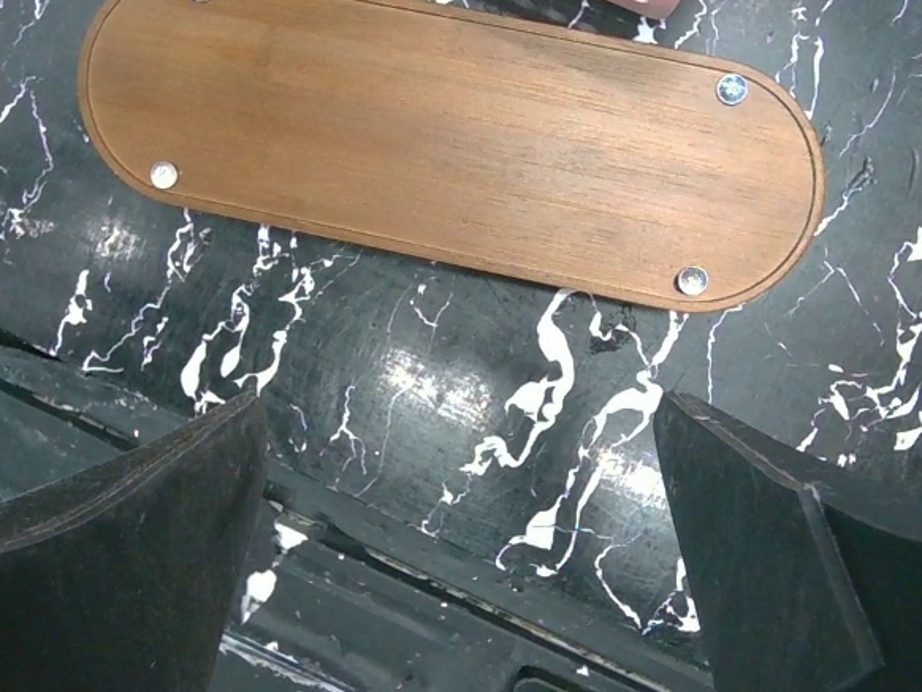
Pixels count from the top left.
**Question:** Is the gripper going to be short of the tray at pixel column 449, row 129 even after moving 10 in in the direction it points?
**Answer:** no

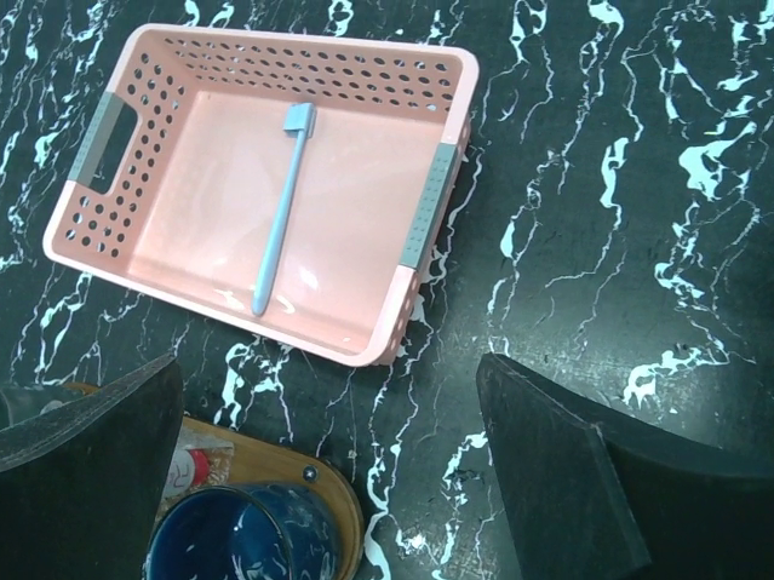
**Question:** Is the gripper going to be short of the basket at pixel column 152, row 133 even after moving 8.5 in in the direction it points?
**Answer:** yes

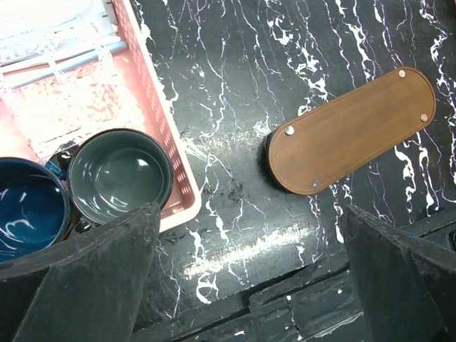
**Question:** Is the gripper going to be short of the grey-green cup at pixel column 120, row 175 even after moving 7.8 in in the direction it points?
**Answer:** no

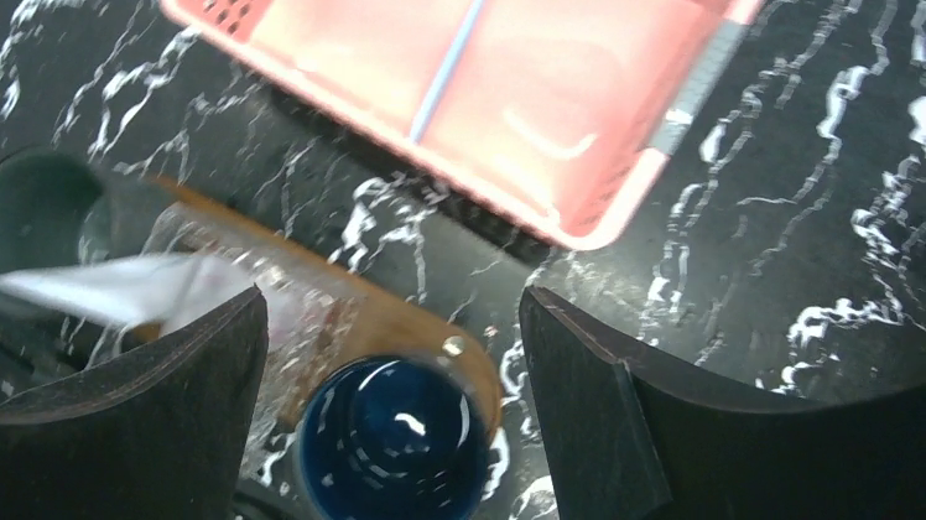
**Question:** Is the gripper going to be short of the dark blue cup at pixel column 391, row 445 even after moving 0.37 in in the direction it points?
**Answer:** yes

